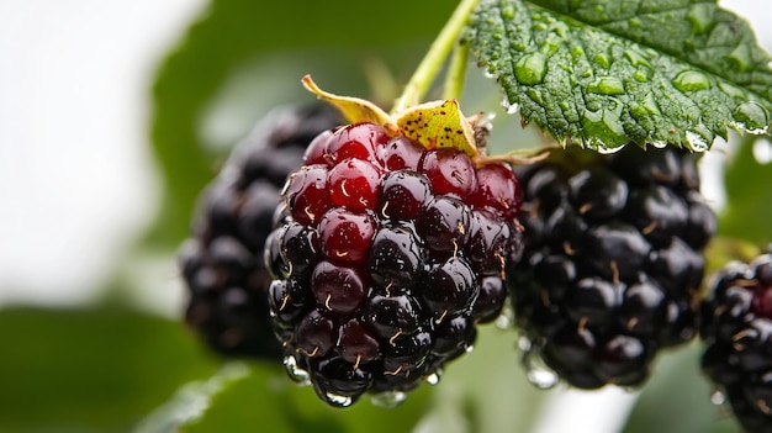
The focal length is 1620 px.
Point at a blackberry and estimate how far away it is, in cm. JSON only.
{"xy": [386, 262], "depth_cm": 13.5}
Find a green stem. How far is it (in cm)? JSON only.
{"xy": [456, 72], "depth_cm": 15.4}
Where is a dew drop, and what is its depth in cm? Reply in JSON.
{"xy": [604, 130], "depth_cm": 14.3}
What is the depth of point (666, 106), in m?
0.144
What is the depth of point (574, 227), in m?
0.153
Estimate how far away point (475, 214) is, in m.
0.140
